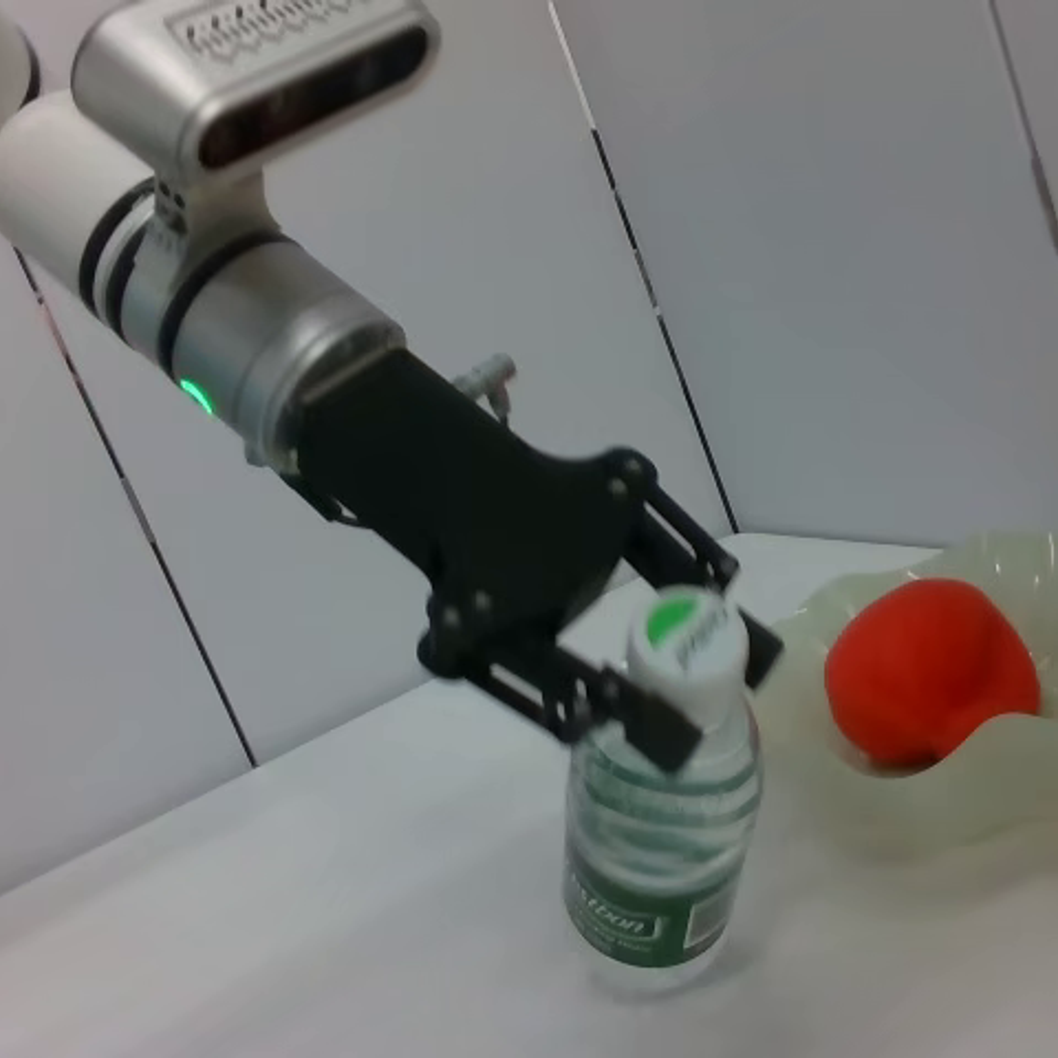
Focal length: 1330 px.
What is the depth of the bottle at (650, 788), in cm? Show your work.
Actual span ~ 5.8 cm
Edge pixels: (571, 772), (757, 810)
Span in the image = sqrt((757 - 571)**2 + (810 - 772)**2) = 190 px
Distance = focal length * actual span / span in the image = 1330 * 5.8 / 190 = 40.6 cm
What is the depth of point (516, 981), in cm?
50.3
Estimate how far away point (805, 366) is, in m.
0.849
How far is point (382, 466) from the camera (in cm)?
36.9
